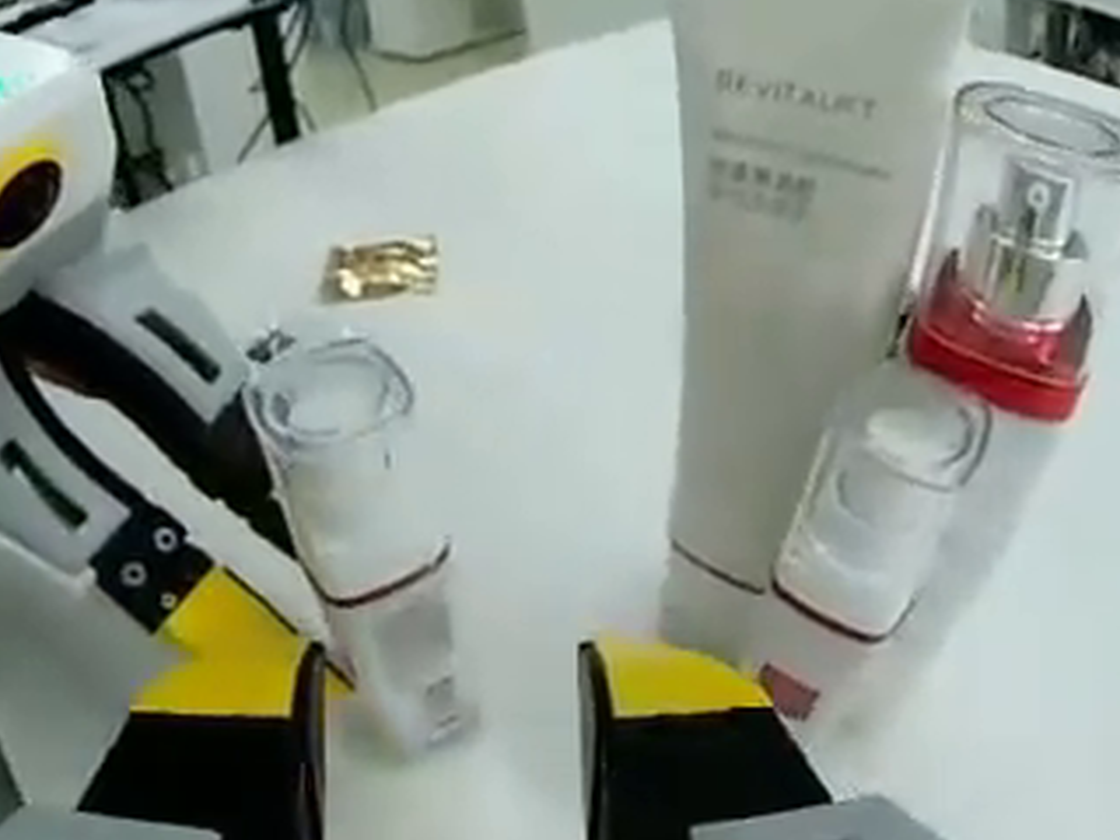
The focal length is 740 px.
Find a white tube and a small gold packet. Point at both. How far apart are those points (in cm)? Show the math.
White tube: at (810, 43), depth ≈ 11.5 cm
Small gold packet: at (369, 271), depth ≈ 41.7 cm
Offset across the image ≈ 11.4 cm
Depth offset = 41.7 - 11.5 = 30.2 cm
Total distance = sqrt(offset across the image^2 + depth offset^2) = sqrt(11.4^2 + 30.2^2) = 32.3 cm
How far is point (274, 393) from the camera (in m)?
0.133
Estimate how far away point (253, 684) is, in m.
0.093
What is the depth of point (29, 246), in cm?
14.8
